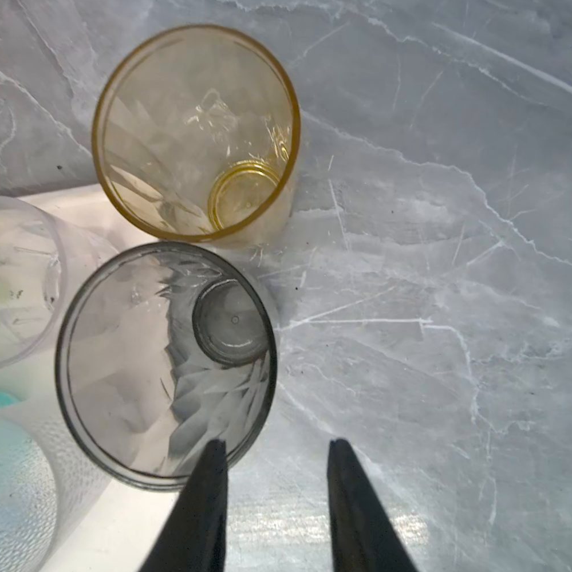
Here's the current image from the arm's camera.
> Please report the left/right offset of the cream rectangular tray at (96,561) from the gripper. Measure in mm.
127 mm to the left
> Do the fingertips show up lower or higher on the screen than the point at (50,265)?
lower
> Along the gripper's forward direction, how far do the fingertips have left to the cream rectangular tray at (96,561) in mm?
about 83 mm
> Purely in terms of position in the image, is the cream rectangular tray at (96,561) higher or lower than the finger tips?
lower
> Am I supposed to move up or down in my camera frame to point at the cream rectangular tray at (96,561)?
down
